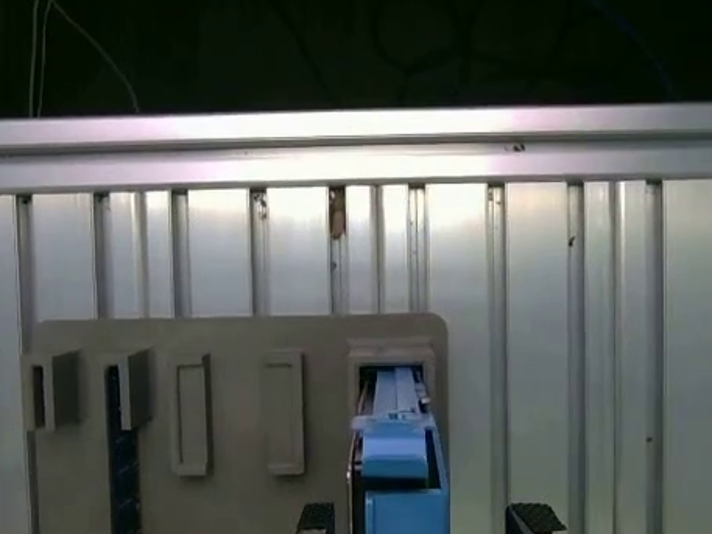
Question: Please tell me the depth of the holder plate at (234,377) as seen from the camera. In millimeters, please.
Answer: 308 mm

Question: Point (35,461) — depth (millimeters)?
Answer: 323 mm

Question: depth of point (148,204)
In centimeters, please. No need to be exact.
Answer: 32 cm

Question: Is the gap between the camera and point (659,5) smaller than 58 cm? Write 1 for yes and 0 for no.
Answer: 0

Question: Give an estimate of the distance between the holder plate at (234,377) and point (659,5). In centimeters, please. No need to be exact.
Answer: 111 cm

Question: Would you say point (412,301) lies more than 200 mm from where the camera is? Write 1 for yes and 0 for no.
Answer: 1

